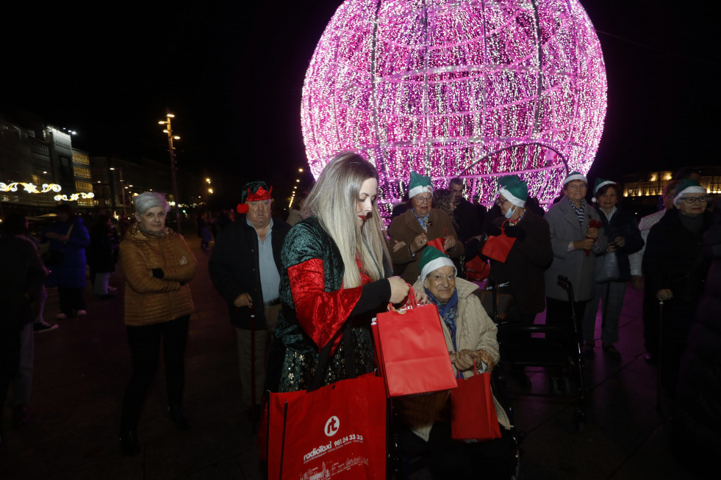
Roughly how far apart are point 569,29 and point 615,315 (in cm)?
390

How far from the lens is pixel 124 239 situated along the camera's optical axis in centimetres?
283

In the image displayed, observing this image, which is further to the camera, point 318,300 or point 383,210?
point 383,210

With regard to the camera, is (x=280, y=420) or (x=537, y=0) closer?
(x=280, y=420)

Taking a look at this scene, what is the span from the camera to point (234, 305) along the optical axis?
3.10 metres

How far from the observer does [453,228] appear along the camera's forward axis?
4465 mm

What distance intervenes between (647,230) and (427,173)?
292 cm

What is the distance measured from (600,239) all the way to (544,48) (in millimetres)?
2717

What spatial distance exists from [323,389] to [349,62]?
17.3 feet

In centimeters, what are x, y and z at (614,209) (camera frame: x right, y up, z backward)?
(306, 37, -435)

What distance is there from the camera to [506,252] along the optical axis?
3453 millimetres

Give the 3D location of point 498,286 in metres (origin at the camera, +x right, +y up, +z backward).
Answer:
(1.36, -0.46, -3.56)

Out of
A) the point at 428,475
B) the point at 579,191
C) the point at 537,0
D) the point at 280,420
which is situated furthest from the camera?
the point at 537,0

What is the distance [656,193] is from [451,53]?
45975 mm

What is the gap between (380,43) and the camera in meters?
5.32

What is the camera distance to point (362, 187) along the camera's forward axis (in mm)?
1644

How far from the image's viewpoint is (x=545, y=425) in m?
2.97

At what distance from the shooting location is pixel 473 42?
5.08 meters

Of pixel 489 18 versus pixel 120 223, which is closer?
pixel 489 18

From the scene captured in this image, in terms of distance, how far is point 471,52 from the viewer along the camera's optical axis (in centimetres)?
510

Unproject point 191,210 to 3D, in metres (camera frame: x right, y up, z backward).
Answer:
(-25.91, 4.56, -55.50)

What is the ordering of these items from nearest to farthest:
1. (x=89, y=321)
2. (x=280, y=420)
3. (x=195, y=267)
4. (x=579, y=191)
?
1. (x=280, y=420)
2. (x=195, y=267)
3. (x=579, y=191)
4. (x=89, y=321)

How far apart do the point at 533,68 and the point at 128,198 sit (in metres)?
81.3
